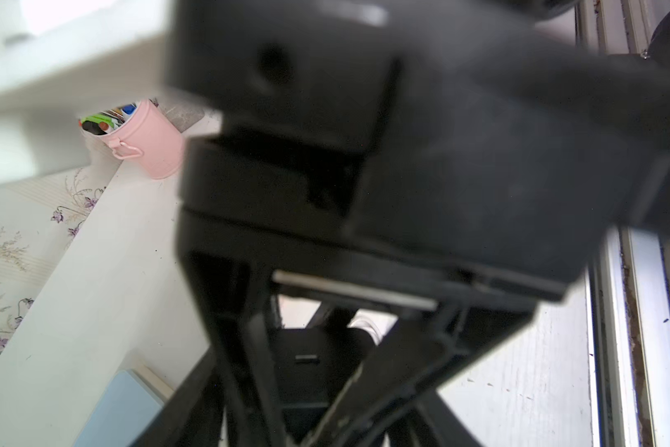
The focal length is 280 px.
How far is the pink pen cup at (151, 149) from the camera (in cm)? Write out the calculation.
True size ≈ 10.9 cm
Opposite edges: (127, 120), (172, 174)
Size in pixels = sqrt((172 - 127)^2 + (174 - 120)^2) = 70 px
Depth = focal length * true size / size in pixels = 280 * 10.9 / 70 = 43.6 cm
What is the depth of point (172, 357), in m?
0.347
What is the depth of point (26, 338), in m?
0.421
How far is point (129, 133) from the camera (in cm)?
40.4
